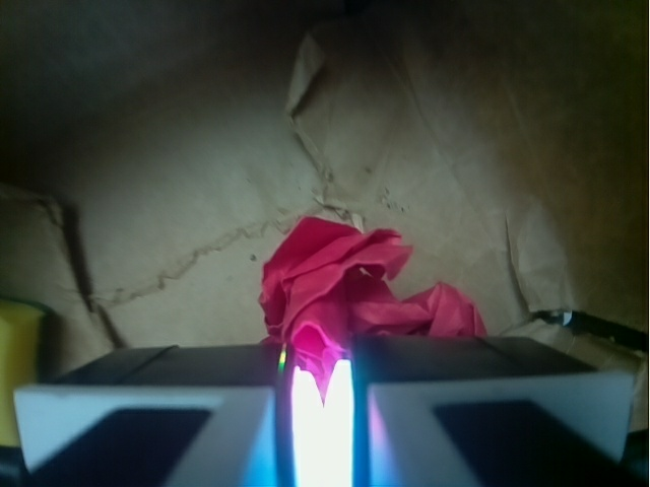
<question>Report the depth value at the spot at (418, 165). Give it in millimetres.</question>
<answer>Looks like 143 mm.</answer>
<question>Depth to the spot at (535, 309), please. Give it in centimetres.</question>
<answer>Its depth is about 13.3 cm.</answer>
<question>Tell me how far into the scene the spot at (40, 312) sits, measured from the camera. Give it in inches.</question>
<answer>Estimated at 4.6 in.</answer>
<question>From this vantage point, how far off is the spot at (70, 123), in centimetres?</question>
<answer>Approximately 13.1 cm.</answer>
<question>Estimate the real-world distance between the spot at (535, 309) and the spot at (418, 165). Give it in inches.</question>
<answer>Around 3.0 in, point to point.</answer>
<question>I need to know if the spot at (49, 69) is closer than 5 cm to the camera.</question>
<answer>no</answer>
